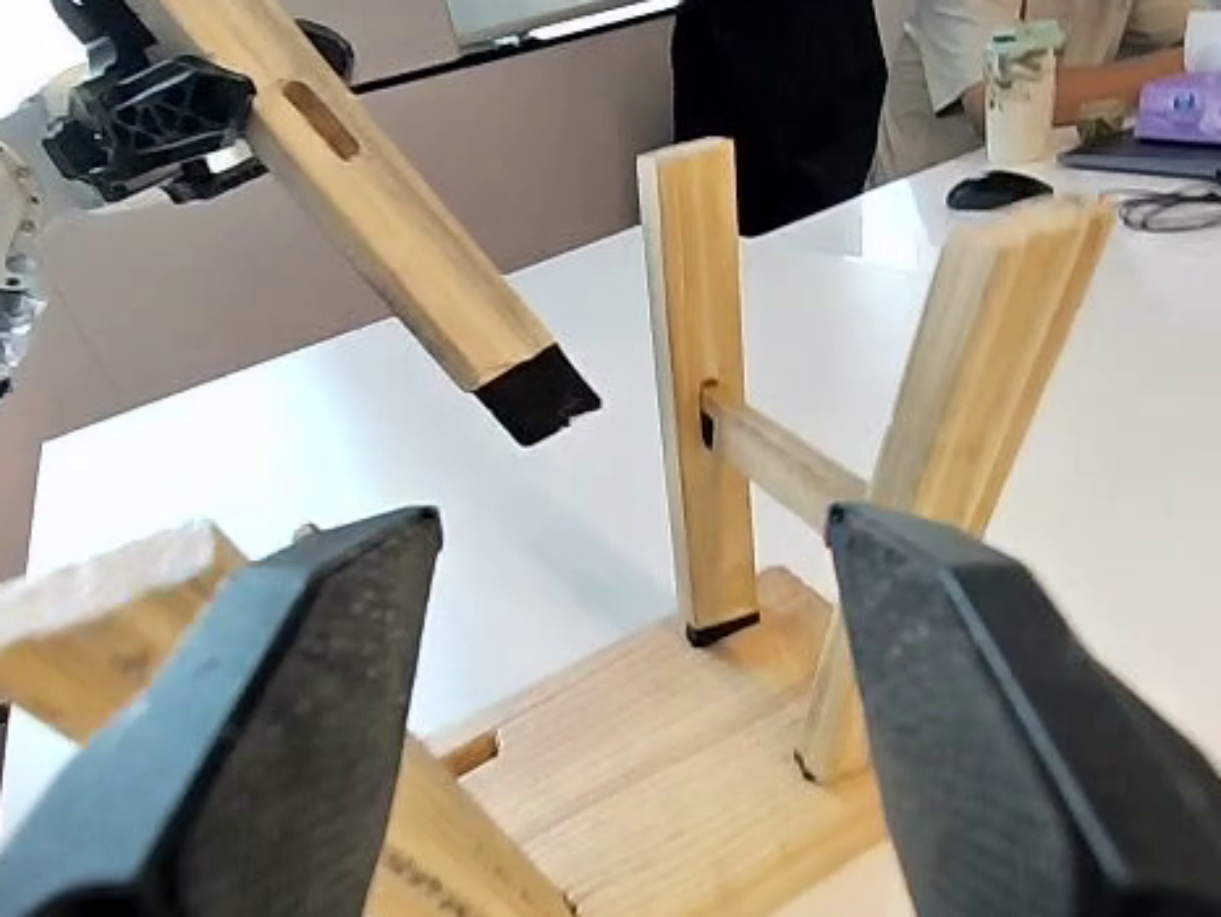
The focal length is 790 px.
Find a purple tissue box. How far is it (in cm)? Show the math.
Position in the image: (1214, 108)
Opposite edges: (1219, 72), (1219, 145)
Apparent span = 145 − 72 = 73 px
Real span ≈ 7.2 cm
Depth = focal length × real span ÷ apparent span = 790 × 7.2 ÷ 73 = 77.9 cm
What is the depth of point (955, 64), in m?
1.087
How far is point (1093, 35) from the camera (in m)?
1.170
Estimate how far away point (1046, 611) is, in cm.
6.8
